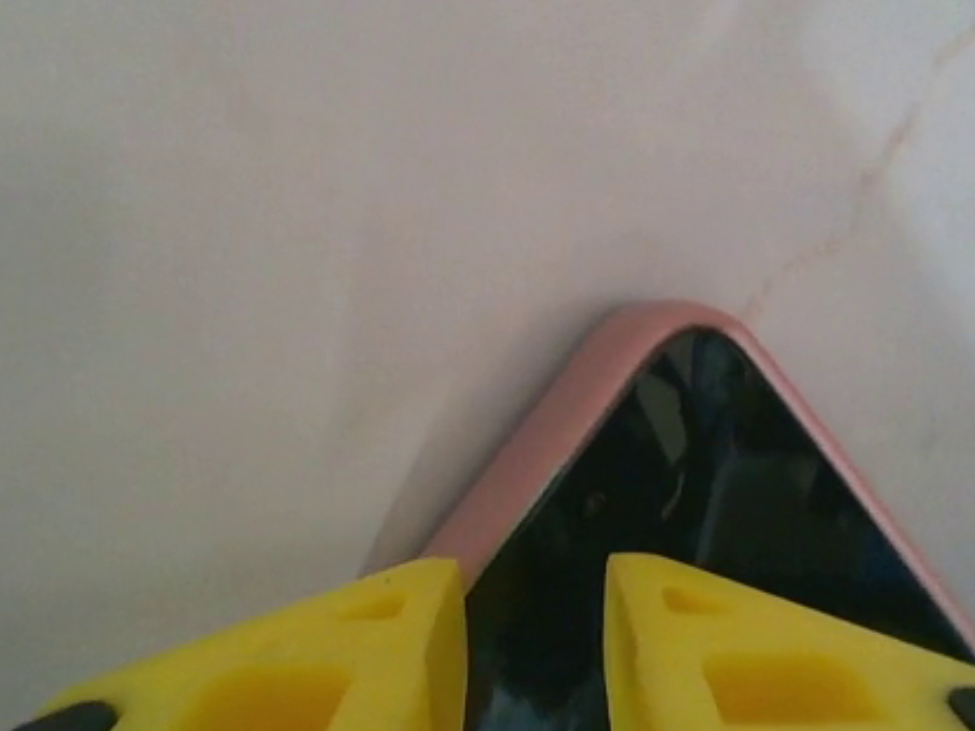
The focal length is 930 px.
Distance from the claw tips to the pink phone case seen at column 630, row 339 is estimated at 3.5 cm.
